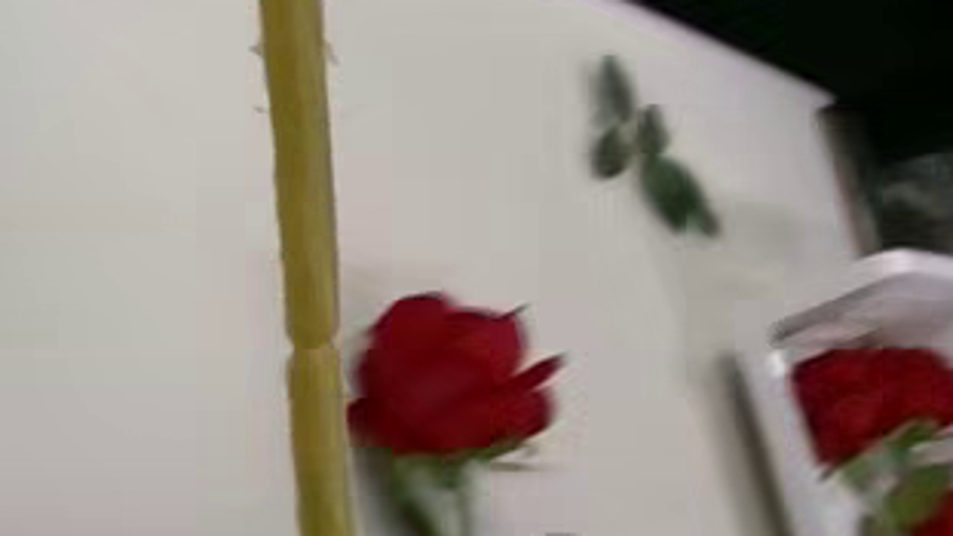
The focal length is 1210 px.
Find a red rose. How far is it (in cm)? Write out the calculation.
Pixel: (421, 372)
Edges: (361, 364), (551, 399)
Size in the image = sqrt((551 - 361)^2 + (399 - 364)^2) = 193 px
True size ≈ 7.8 cm
Depth = focal length * true size / size in the image = 1210 * 7.8 / 193 = 48.9 cm
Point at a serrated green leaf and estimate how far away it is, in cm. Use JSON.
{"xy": [611, 154], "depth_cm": 74.0}
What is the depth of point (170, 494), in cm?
42.3
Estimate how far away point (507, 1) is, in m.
0.718
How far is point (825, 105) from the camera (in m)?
1.097
